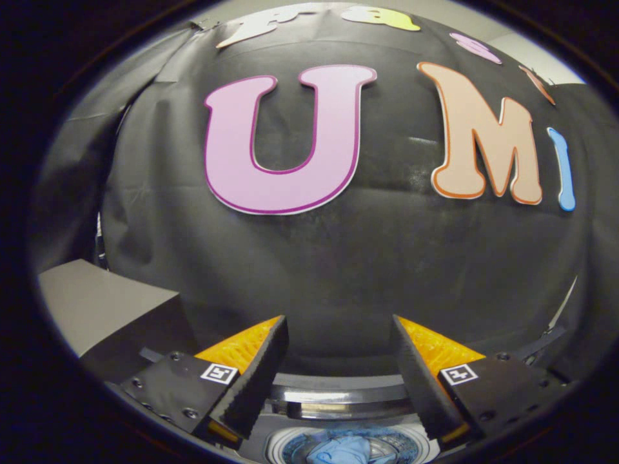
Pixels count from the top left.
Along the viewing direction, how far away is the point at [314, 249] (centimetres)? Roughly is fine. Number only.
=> 31
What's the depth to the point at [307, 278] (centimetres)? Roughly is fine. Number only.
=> 32
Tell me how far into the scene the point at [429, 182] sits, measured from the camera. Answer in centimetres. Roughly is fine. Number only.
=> 26
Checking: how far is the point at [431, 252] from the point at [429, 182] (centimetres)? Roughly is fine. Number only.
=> 12
